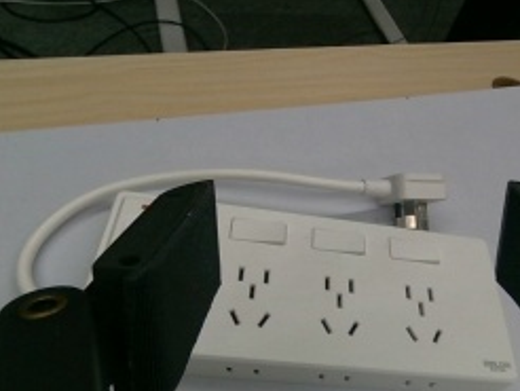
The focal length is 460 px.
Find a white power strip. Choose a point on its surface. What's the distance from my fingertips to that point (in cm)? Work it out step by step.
Where the fingertips would meet: pixel (369, 239), depth ≈ 11.4 cm
White power strip: pixel (356, 305), depth ≈ 23.2 cm
Ahead = object depth - fingertip depth = 23.2 - 11.4 = 11.8 cm
Right of the fingertips ≈ 0.4 cm
Down from the fingertips ≈ 4.1 cm
Total distance = √(ahead² + right² + down²) = √(11.8² + 0.4² + 4.1²) = 12.5 cm
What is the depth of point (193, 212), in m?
0.09
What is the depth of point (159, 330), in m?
0.07
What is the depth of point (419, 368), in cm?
22.0
